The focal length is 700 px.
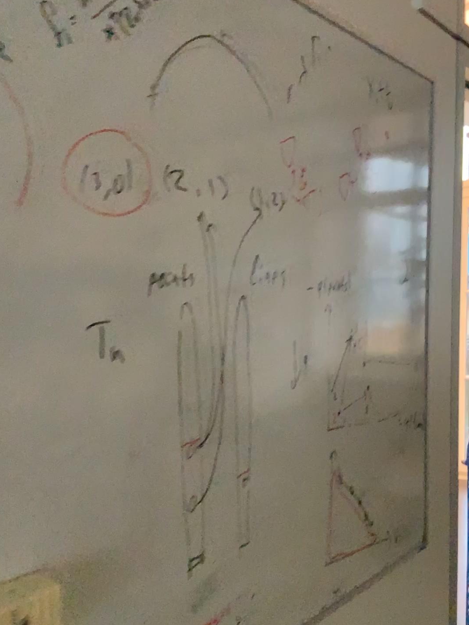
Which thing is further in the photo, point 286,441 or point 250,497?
point 286,441

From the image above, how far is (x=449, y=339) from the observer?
1.21 meters

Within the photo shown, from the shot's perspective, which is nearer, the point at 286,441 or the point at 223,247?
the point at 223,247

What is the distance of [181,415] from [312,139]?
0.38m

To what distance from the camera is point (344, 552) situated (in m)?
0.93

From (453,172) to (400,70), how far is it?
22 centimetres

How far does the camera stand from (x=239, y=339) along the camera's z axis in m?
0.74

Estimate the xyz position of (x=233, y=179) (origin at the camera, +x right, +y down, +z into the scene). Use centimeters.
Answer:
(0, -14, 73)

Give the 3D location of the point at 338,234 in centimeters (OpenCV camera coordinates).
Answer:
(13, -10, 90)

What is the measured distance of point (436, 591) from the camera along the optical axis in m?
1.20

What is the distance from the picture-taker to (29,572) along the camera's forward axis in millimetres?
535

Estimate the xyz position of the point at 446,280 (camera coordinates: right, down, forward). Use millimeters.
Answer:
(367, -55, 1201)

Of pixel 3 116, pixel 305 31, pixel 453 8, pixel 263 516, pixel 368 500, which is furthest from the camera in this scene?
pixel 453 8

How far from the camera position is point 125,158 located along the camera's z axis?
0.61m

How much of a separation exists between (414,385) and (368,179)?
1.10ft

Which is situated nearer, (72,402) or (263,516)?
(72,402)

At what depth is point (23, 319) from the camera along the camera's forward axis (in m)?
0.53

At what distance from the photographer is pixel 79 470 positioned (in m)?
0.57

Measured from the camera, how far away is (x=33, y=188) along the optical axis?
1.76 feet

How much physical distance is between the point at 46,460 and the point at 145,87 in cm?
33

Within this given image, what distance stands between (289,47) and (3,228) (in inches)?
17.4

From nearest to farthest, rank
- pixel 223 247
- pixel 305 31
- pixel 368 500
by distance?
pixel 223 247 < pixel 305 31 < pixel 368 500

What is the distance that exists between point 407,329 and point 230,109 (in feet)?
1.60
